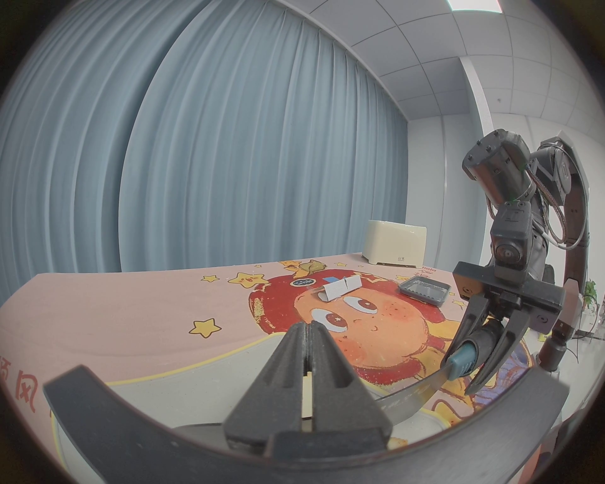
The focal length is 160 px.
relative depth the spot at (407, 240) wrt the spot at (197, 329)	0.383 metres
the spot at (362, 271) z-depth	0.475 metres
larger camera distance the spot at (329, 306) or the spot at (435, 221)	The spot at (435, 221)
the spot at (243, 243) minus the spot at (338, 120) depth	-0.264 metres
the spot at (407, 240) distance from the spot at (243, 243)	0.815 metres
